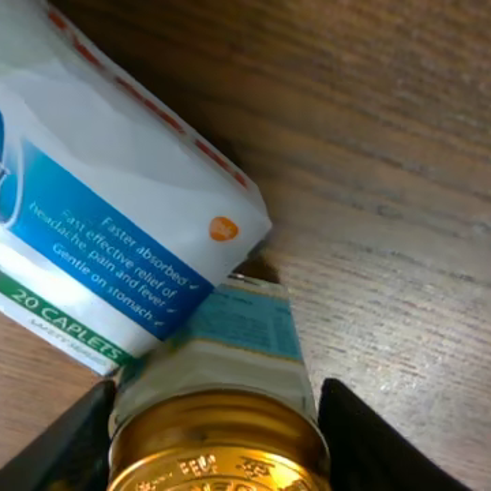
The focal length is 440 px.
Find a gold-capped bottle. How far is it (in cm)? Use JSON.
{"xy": [216, 437], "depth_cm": 6.8}
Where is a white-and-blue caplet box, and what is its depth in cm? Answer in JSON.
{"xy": [18, 177], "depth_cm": 6.9}
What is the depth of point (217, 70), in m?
0.09
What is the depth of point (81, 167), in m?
0.07
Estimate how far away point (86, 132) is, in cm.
6.9
